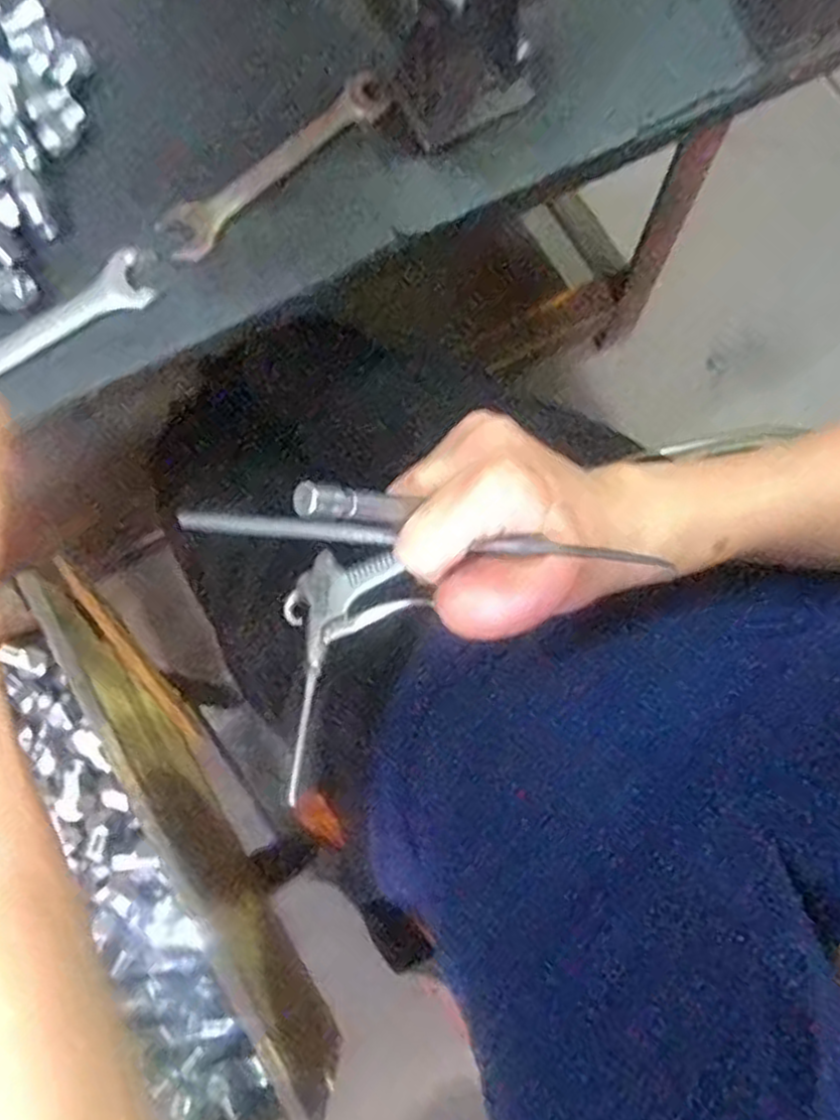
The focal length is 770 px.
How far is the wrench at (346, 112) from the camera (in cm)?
47.9
